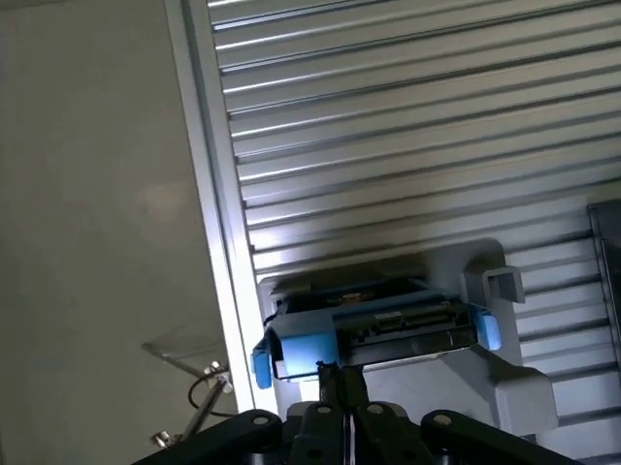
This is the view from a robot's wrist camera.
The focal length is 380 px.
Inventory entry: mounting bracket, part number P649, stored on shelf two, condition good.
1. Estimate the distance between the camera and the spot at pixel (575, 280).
Depth: 13.1 inches.
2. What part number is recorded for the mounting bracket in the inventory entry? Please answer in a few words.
P649
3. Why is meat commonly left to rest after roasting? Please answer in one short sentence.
Resting helps the meat retain its juices when it is carved.
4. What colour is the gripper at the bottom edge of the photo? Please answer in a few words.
Black
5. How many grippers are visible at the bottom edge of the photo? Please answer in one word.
One
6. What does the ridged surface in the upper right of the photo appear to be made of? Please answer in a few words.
Silver-coloured metal
